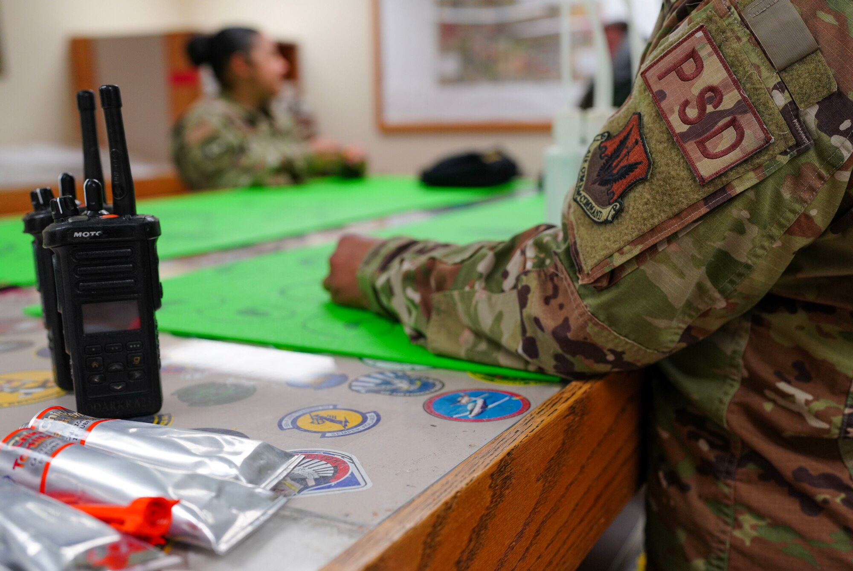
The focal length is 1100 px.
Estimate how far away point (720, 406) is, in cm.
89.6
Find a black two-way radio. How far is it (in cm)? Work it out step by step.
Pixel: (110, 287)
Opposite edges: (102, 85), (115, 415)
Size in pixels = sqrt((115 - 102)**2 + (415 - 85)**2) = 330 px
Physical size ~ 23.0 cm
Distance = focal length * physical size / size in pixels = 1100 * 23.0 / 330 = 76.7 cm
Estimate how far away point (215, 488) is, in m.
0.651
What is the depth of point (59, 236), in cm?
73.7
